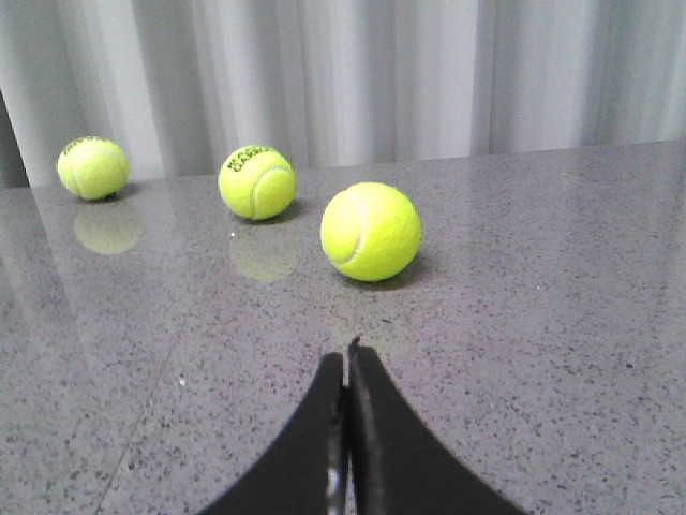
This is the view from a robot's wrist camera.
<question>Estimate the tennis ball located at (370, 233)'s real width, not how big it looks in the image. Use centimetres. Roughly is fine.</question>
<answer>6 centimetres, roughly.</answer>
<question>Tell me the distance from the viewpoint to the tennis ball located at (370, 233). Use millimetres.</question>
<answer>Estimated at 324 millimetres.</answer>
